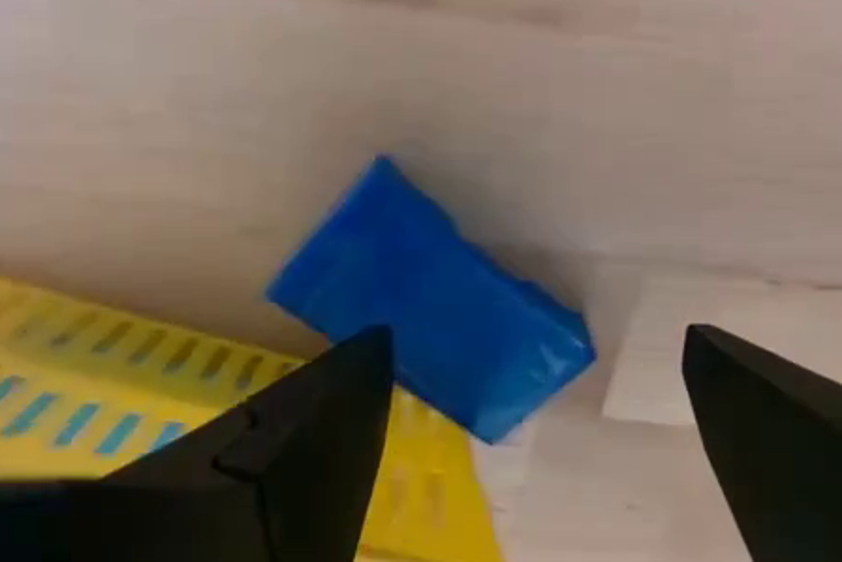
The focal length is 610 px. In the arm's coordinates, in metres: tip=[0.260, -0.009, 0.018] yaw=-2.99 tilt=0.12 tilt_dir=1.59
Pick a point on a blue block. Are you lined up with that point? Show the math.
Blue block: at (438, 314)
Where the gripper would land: (545, 310)
Offset right in the image ≈ -0.021 m
Offset up in the image ≈ 0.000 m
Image right, in the arm's axes = (cos(yaw), sin(yaw)) = (cos(-2.99), sin(-2.99)) = (-0.989, -0.151)
Image up, in the arm's axes = (-sin(yaw), cos(yaw)) = (0.151, -0.989)
Move = offset right × image right + offset up × image up = -0.021 × (-0.989, -0.151) + 0.000 × (0.151, -0.989) = (0.021, 0.003) m
Goal = tip + move = (0.260, -0.009) + (0.021, 0.003) = (0.281, -0.006) m
Distance to move = √(0.021² + 0.003²) = 0.021 m
Lined up (within 0.02 m)? 0.021 ≥ 0.02, so no
